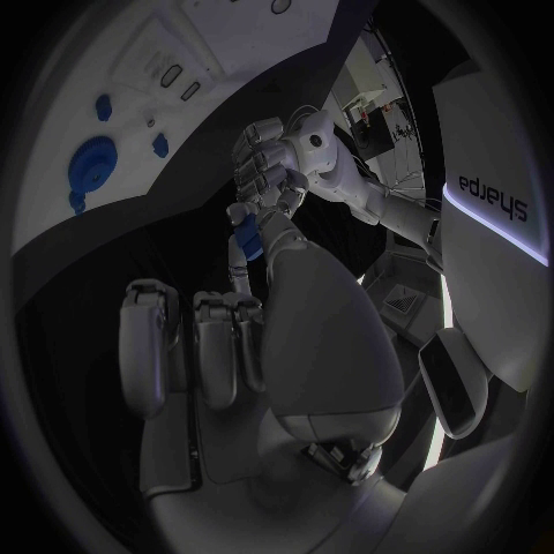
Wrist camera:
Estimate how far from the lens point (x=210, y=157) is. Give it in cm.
32.3
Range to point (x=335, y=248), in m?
1.240
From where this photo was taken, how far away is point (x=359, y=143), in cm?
127.6
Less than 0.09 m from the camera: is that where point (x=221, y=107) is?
no
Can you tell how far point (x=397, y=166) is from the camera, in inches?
89.5
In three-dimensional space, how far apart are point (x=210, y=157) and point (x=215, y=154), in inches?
0.5
